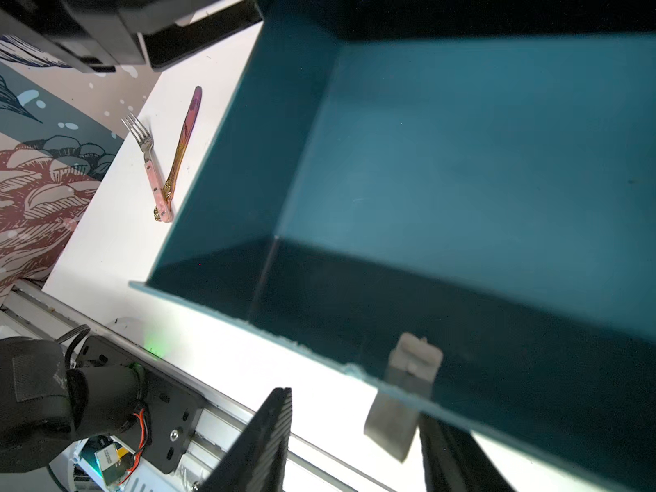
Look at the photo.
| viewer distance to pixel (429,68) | 144 mm |
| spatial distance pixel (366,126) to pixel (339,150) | 19 mm |
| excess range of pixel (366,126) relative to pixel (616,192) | 43 mm |
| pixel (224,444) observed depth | 293 mm |
